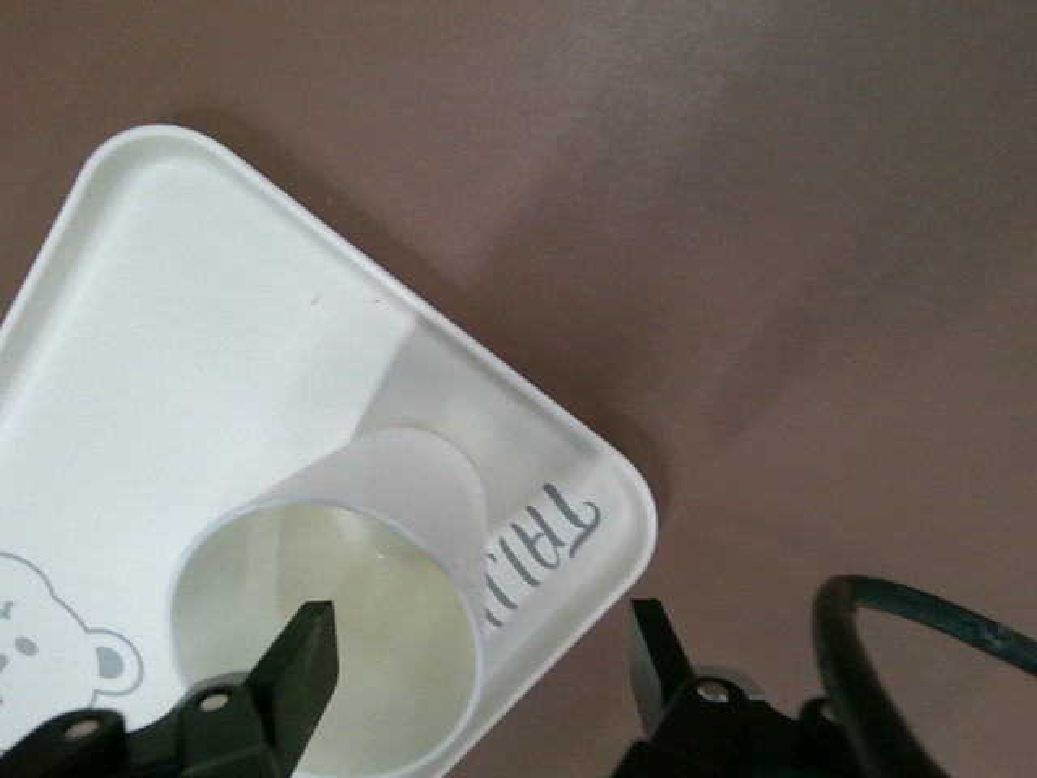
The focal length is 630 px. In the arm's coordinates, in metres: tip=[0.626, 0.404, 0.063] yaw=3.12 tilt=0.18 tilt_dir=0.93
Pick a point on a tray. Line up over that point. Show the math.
Tray: pixel (200, 341)
Going straight down, the gripper lands at: (480, 619)
Offset right in the picture ≈ -0.105 m
Offset up in the picture ≈ 0.062 m
Picture right, in the arm's axes = (cos(yaw), sin(yaw)) = (cos(3.12), sin(3.12)) = (-1.000, 0.022)
Picture up, in the arm's axes = (-sin(yaw), cos(yaw)) = (-0.022, -1.000)
Move = offset right × picture right + offset up × picture up = -0.105 × (-1.000, 0.022) + 0.062 × (-0.022, -1.000) = (0.104, -0.064) m
Goal = tip + move = (0.626, 0.404) + (0.104, -0.064) = (0.730, 0.340) m
Distance to move = √(0.104² + (-0.064)²) = 0.122 m
Already lined up (within 0.02 m)? 0.122 ≥ 0.02, so no
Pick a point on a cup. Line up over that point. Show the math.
Cup: pixel (315, 538)
Going straight down, the gripper lands at: (480, 619)
Offset right in the picture ≈ -0.061 m
Offset up in the picture ≈ 0.000 m
Picture right, in the arm's axes = (cos(yaw), sin(yaw)) = (cos(3.12), sin(3.12)) = (-1.000, 0.022)
Picture up, in the arm's axes = (-sin(yaw), cos(yaw)) = (-0.022, -1.000)
Move = offset right × picture right + offset up × picture up = -0.061 × (-1.000, 0.022) + 0.000 × (-0.022, -1.000) = (0.061, -0.001) m
Goal = tip + move = (0.626, 0.404) + (0.061, -0.001) = (0.687, 0.403) m
Distance to move = √(0.061² + (-0.001)²) = 0.061 m
Already lined up (within 0.02 m)? 0.061 ≥ 0.02, so no
